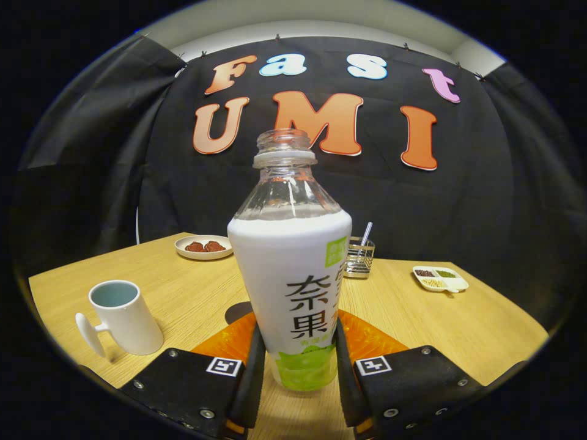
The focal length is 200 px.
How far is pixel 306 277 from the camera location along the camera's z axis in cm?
7.6

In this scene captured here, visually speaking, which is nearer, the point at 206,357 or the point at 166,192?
the point at 206,357

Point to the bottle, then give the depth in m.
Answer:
[290,269], 0.074 m

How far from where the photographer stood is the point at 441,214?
56.5 centimetres

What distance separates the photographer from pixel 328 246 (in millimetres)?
75

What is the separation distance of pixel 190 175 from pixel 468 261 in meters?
1.229

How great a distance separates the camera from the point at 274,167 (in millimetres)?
85

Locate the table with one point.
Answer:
[179, 286]

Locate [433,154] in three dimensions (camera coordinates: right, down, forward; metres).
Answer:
(0.485, -0.270, 0.543)

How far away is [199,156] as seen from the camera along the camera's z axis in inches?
29.28

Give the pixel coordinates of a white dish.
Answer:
(203, 246)

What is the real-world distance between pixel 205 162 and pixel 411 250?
87.8 centimetres

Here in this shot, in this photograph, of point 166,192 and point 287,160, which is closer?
point 287,160

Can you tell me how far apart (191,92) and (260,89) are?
1.424 feet

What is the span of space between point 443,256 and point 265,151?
0.779 m

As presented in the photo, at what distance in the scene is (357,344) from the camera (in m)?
0.083

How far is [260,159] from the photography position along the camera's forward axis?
86mm

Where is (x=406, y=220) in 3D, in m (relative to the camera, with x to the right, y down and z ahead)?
(0.377, -0.002, 0.597)

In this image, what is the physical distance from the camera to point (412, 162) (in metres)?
0.564

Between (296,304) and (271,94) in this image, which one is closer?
(296,304)

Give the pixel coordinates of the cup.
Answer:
(124, 318)
